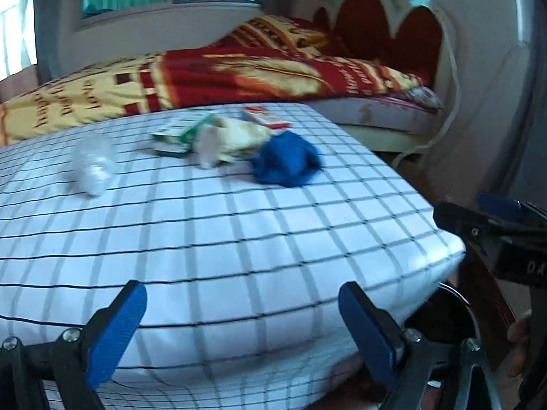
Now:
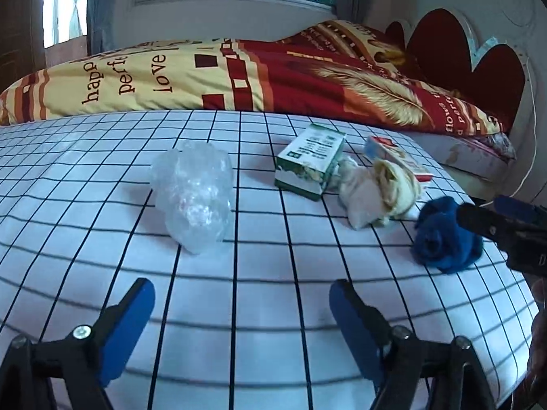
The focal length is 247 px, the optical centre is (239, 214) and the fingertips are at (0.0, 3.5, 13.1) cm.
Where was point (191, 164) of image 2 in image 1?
[90, 146]
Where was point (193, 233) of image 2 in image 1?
[90, 182]
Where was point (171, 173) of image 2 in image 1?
[79, 153]
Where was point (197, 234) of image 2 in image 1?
[92, 182]
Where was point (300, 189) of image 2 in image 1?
[168, 152]
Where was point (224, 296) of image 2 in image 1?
[104, 214]
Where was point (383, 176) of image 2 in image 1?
[216, 128]
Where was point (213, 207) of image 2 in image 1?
[101, 165]
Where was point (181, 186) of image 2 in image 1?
[83, 158]
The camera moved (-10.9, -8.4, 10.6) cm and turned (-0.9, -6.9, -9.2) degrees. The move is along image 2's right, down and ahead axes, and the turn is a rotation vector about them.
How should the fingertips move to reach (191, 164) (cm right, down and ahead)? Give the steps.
Match in image 1: (90, 146)
Lens distortion: too large to triangulate
Depth by eye ≈ 18.7 cm
Right of the camera = (x − centre x) × depth / focal length = (191 − 239) × 18.7 / 247 = -3.6 cm
Down from the camera = (y − centre y) × depth / focal length = (164 − 214) × 18.7 / 247 = -3.8 cm
Offset = (right, down, depth) − fingertips = (-3.6, -3.8, 18.7) − (0.0, 3.5, 13.1) = (-3.6, -7.3, 5.6) cm
Would closing now pinch that exact spot? no
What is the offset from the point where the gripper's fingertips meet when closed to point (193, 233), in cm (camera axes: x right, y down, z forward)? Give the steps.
Match in image 1: (90, 182)
Lens distortion: too large to triangulate
Depth by eye ≈ 17.4 cm
Right of the camera = (x − centre x) × depth / focal length = (193 − 239) × 17.4 / 247 = -3.2 cm
Down from the camera = (y − centre y) × depth / focal length = (233 − 214) × 17.4 / 247 = 1.3 cm
Offset = (right, down, depth) − fingertips = (-3.2, 1.3, 17.4) − (0.0, 3.5, 13.1) = (-3.2, -2.2, 4.3) cm
Would closing now pinch that exact spot? no
